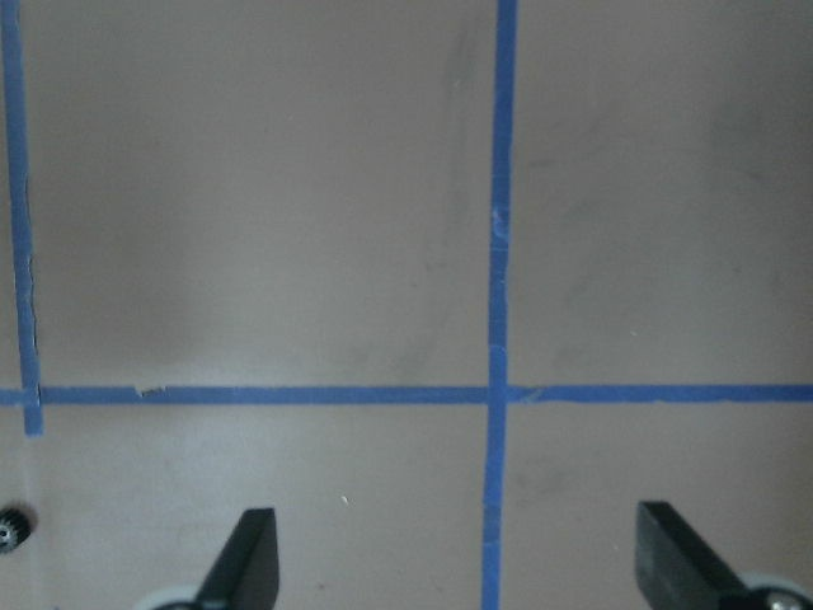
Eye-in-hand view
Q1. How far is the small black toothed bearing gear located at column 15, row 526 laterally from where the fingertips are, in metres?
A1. 0.223 m left

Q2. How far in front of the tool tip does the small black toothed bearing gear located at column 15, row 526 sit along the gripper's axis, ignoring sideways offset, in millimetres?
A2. Roughly 145 mm

